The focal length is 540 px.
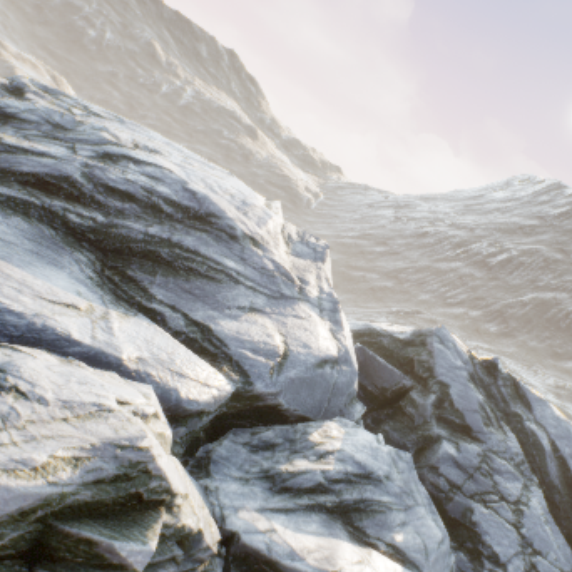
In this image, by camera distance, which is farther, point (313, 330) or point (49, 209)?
point (313, 330)

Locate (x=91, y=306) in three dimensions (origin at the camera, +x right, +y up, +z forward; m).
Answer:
(-4.25, -0.49, 13.17)

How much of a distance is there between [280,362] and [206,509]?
469cm

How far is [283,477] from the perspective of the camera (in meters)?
13.5

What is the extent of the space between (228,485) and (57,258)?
6.93 meters

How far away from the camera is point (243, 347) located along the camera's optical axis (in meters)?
14.9

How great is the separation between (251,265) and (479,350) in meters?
59.5

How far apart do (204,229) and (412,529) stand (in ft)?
35.5

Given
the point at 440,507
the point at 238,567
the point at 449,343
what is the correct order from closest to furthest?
the point at 238,567
the point at 440,507
the point at 449,343

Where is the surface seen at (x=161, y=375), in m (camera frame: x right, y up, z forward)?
(-2.51, -1.91, 12.08)

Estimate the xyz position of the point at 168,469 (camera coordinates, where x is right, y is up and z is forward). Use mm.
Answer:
(-1818, -2995, 9260)

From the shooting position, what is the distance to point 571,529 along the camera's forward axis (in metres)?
17.9

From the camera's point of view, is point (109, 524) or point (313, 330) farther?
point (313, 330)

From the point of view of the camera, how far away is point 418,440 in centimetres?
1910

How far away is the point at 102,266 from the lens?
50.7 feet

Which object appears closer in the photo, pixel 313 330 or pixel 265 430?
pixel 265 430

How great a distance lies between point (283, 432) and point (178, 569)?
5.60 metres

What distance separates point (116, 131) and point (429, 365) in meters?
14.6

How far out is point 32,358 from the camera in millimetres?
10117

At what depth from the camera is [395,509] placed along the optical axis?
13968mm

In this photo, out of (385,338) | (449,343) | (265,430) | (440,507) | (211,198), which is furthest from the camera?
(385,338)

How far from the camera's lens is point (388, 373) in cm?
2094

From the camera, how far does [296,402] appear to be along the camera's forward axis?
15201 mm
